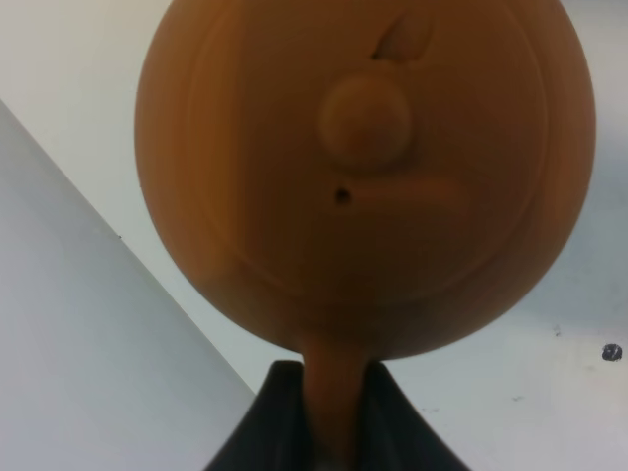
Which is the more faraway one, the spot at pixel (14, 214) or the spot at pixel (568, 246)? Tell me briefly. The spot at pixel (14, 214) is deeper.
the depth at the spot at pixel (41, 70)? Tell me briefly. The depth is 0.276 m.
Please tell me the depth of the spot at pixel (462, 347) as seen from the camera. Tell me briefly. Maybe 0.250 m.
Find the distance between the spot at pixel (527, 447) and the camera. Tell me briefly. 0.268 m.
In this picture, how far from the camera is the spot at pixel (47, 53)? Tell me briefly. It's about 0.267 m away.
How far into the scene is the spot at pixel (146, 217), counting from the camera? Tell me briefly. 0.303 m or so.
